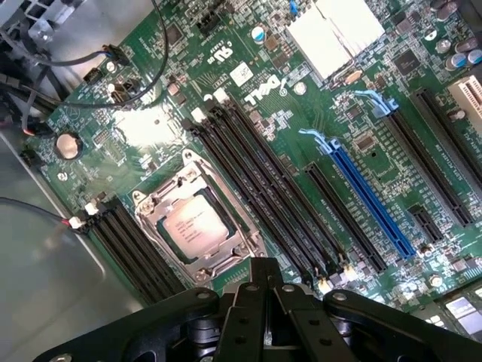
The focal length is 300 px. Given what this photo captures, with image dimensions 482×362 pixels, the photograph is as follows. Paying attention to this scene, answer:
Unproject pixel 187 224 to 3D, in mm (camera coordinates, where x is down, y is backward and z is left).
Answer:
(30, -227, 41)

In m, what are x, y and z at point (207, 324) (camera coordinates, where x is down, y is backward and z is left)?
(0.047, -0.099, 0.011)

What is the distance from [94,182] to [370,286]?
0.761ft

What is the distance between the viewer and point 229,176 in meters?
0.215

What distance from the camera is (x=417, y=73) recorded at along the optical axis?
185 mm

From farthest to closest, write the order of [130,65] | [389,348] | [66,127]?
1. [66,127]
2. [130,65]
3. [389,348]

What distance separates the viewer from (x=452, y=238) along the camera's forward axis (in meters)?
0.199

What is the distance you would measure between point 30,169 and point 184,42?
6.59 inches

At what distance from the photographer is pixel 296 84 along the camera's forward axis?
0.200 meters

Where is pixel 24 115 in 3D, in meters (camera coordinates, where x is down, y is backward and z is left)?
(-0.050, -0.211, 0.156)

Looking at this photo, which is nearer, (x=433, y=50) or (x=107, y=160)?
(x=433, y=50)

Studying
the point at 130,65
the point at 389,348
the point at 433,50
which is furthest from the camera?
the point at 130,65

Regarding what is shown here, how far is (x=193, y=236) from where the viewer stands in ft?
0.747

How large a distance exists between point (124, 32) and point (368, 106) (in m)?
0.192

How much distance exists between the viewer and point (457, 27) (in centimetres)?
17.7

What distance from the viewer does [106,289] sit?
0.802 ft

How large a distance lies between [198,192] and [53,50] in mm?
173

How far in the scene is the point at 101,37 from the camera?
235 mm

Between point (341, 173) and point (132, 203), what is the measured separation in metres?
0.165

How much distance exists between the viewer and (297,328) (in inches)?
3.20

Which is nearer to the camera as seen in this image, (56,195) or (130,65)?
(130,65)

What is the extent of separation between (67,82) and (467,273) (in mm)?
343

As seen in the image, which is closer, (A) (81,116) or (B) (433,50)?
(B) (433,50)
